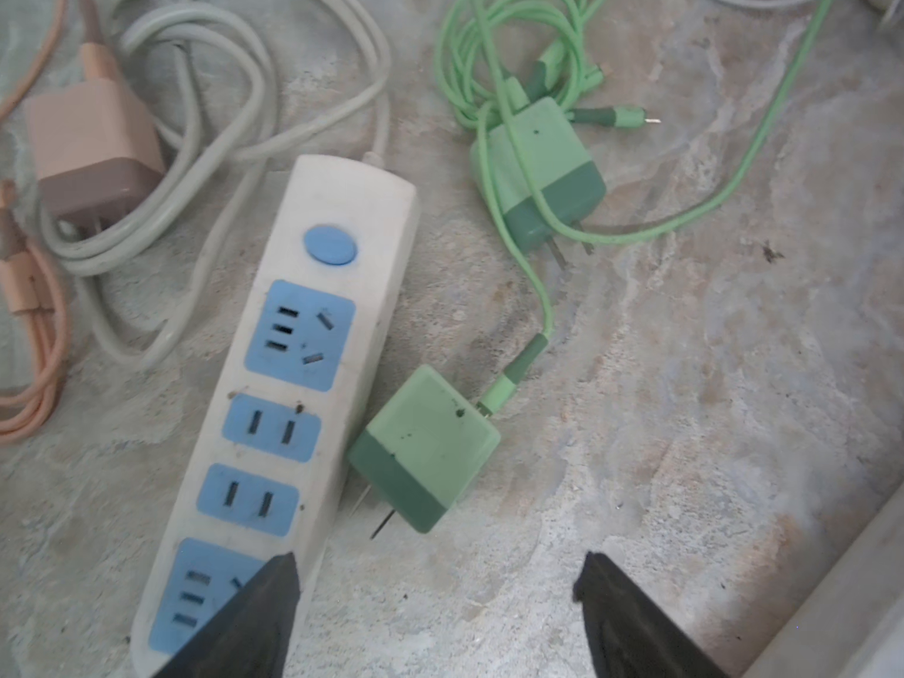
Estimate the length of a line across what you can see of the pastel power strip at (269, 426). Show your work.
Real size ≈ 5.1 cm
Edge pixels: (209, 405), (344, 452)
Apparent size = √((344 − 209)² + (452 − 405)²) = 143 px
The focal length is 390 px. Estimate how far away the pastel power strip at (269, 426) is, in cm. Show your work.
Distance from the camera = focal length × real size ÷ apparent size = 390 × 5.1 ÷ 143 = 13.9 cm
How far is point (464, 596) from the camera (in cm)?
15.5
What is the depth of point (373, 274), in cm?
14.8
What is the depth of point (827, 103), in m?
0.193
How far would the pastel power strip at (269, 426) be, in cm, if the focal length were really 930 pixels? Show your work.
Distance from the camera = focal length × real size ÷ apparent size = 930 × 5.1 ÷ 143 = 33.2 cm
